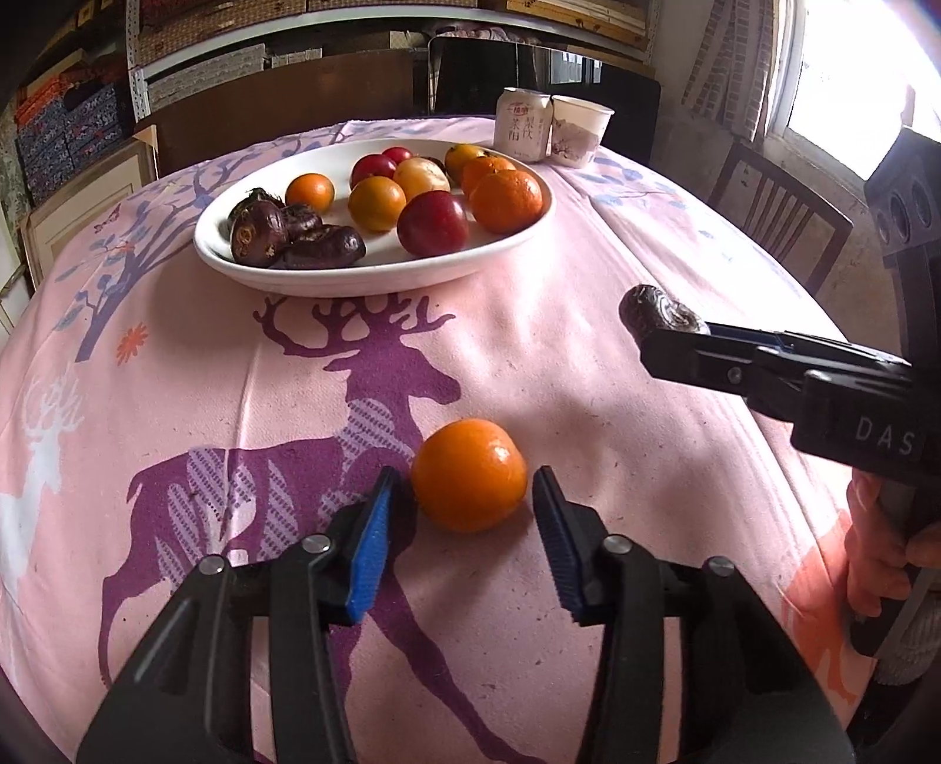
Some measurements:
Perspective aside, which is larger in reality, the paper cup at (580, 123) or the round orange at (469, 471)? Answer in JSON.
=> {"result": "paper cup"}
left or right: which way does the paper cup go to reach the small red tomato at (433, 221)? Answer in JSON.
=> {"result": "left"}
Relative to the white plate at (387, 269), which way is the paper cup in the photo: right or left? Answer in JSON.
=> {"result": "right"}
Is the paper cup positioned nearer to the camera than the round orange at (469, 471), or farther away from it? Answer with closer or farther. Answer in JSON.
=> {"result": "farther"}
